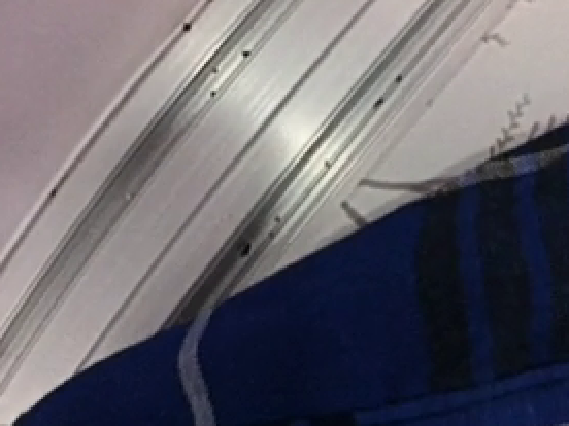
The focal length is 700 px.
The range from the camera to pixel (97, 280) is 17 centimetres.
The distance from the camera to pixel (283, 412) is 10 centimetres.
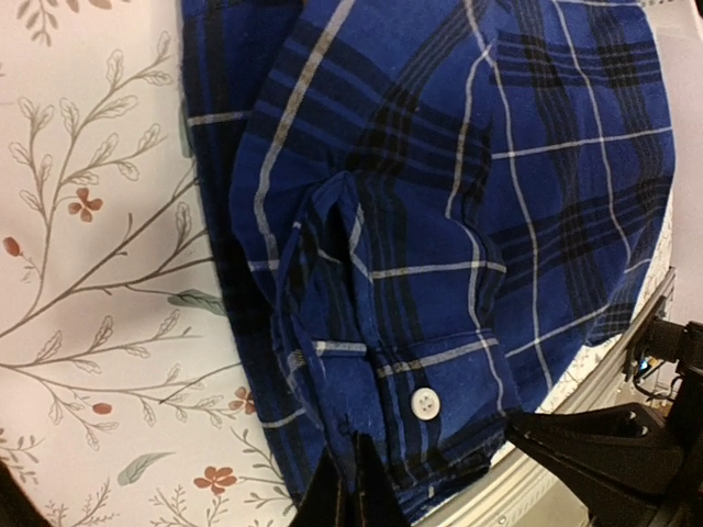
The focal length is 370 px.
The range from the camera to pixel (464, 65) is 16 centimetres.
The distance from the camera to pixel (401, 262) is 15 centimetres.
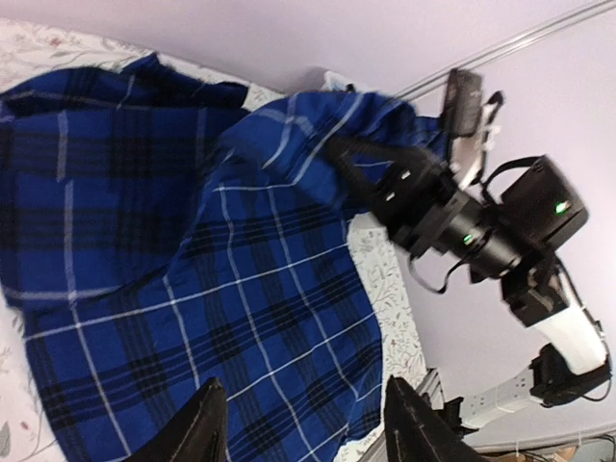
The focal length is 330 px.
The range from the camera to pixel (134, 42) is 39 centimetres.
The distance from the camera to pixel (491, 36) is 60 centimetres.
